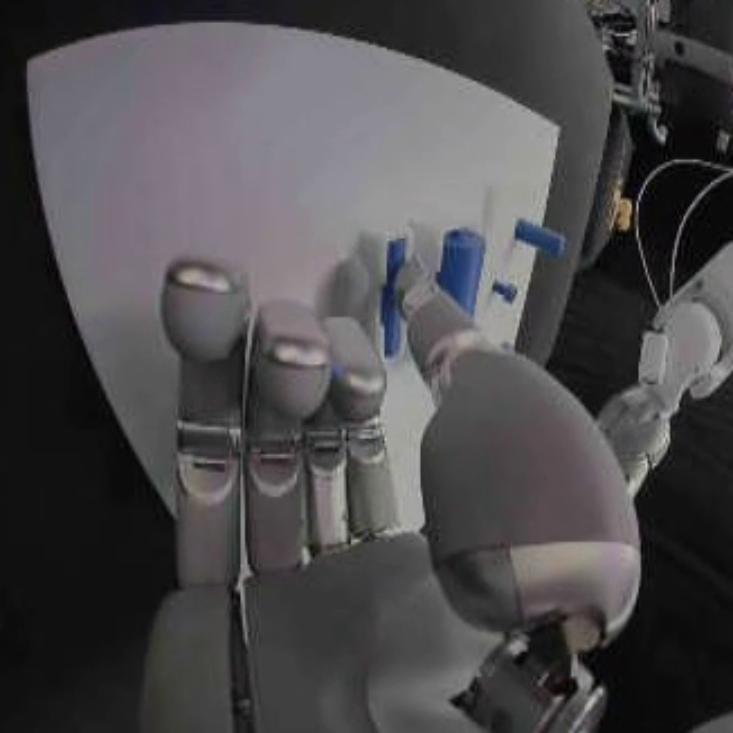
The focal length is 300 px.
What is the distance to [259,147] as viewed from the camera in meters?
0.09

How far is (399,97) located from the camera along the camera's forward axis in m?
0.11

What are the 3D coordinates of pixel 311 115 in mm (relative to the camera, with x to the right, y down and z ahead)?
(-21, -73, 95)

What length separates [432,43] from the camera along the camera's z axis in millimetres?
114

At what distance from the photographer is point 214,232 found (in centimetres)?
9.0

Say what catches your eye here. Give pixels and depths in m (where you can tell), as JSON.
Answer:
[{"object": "small blue peg", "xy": [396, 297]}, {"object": "blue cylinder", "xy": [462, 261], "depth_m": 0.146}]

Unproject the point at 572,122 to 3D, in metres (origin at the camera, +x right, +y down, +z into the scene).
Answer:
(0.252, -0.247, 0.274)

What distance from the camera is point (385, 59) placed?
0.337 feet

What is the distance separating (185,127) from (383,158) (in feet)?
0.27

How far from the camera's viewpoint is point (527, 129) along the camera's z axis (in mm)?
198

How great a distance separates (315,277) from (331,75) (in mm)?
65

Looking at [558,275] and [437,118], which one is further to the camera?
[558,275]

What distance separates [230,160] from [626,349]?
2.22m

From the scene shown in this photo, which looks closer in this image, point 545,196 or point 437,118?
point 437,118

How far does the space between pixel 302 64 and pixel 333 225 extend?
5.3 cm

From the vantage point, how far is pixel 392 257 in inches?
5.29

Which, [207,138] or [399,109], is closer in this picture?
[207,138]

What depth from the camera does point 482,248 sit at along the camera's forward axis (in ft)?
0.48
